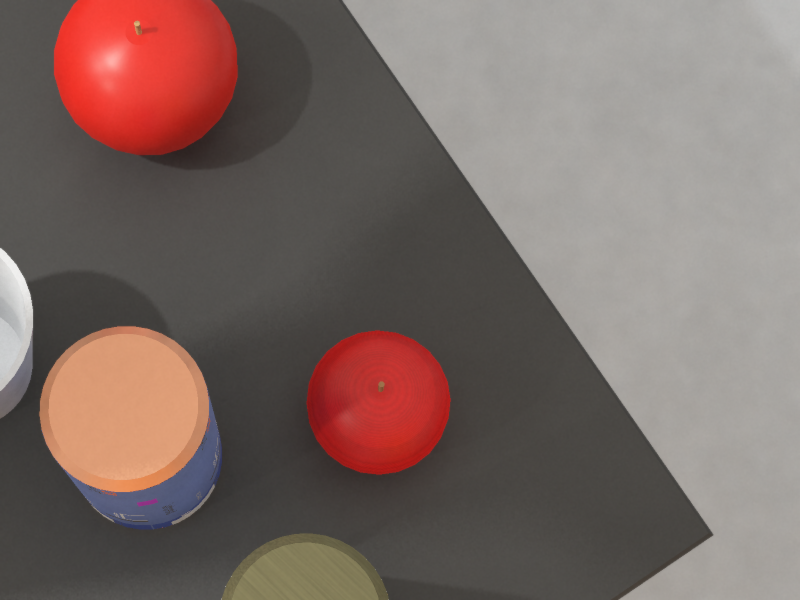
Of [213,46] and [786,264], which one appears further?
[786,264]

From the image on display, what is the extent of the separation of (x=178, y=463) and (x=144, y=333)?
0.05 meters

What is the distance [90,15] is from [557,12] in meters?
0.88

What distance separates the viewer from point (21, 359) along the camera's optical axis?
2.604 ft

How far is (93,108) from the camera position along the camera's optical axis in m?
0.85

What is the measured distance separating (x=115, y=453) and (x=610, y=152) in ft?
3.16

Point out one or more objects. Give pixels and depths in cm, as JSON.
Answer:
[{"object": "can", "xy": [133, 426], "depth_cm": 75.3}]

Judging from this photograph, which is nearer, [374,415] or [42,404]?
[42,404]

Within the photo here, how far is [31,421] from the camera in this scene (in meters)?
0.88

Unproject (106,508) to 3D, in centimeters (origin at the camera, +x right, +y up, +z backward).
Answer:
(-12.3, -8.7, -81.3)

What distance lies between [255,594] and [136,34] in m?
0.26

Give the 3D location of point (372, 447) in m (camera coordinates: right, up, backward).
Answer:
(-0.012, -0.063, -0.829)

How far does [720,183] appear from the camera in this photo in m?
1.65

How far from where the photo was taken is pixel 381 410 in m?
0.82

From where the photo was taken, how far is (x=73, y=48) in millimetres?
850

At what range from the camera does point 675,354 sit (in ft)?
5.28

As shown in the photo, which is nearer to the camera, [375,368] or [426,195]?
[375,368]

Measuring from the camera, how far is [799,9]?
1690 mm
